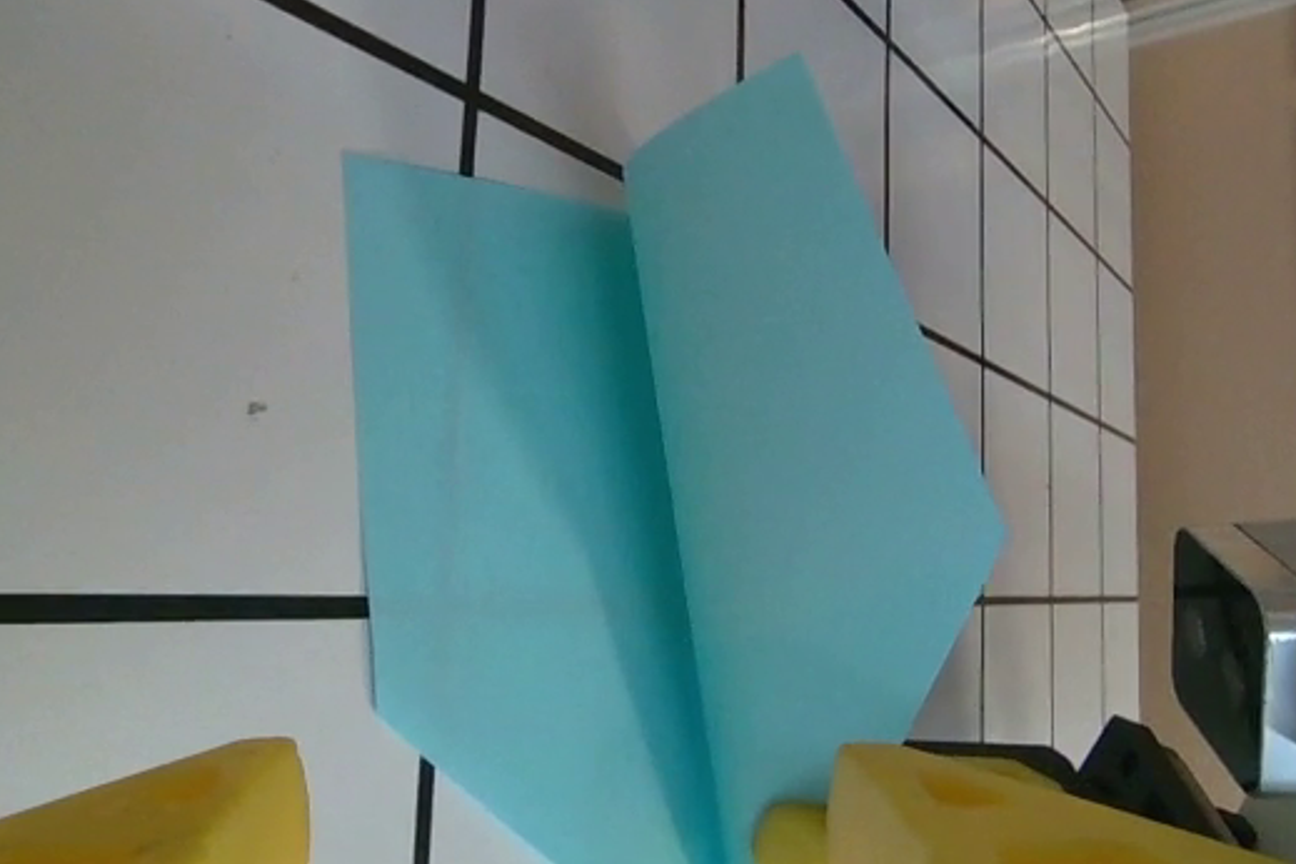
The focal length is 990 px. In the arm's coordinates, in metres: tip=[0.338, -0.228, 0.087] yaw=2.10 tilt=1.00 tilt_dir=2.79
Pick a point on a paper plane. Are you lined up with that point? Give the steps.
Paper plane: pixel (707, 525)
Where the gripper would land if lowered vertically: (158, 700)
Error right in the picture ~ 0.109 m
Error up in the picture ~ 0.026 m
Picture right, in the arm's axes = (cos(yaw), sin(yaw)) = (cos(2.10), sin(2.10)) = (-0.505, 0.863)
Picture up, in the arm's axes = (-sin(yaw), cos(yaw)) = (-0.863, -0.505)
Move = error right * picture right + error up * picture up = 0.109 * (-0.505, 0.863) + 0.026 * (-0.863, -0.505) = (-0.077, 0.081) m
Target = tip + move = (0.338, -0.228) + (-0.077, 0.081) = (0.261, -0.147) m
Length of the move = sqrt((-0.077)**2 + 0.081**2) = 0.112 m
Lined up (within 0.02 m)? 0.112 >= 0.02, so no
